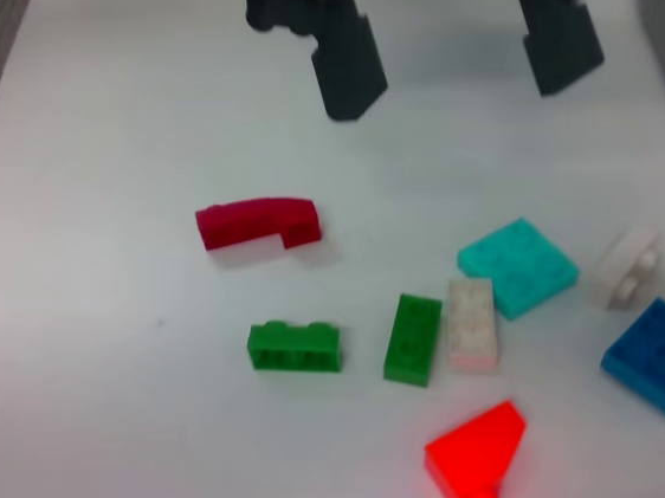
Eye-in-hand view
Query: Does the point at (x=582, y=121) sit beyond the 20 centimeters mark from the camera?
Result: Yes.
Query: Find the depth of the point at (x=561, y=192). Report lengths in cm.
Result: 29.5
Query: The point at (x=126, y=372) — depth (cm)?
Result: 25.7
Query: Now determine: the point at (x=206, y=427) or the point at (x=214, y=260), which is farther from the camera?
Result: point at (x=214, y=260)
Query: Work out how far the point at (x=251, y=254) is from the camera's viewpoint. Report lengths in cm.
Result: 28.7
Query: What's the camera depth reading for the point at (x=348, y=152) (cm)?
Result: 31.9
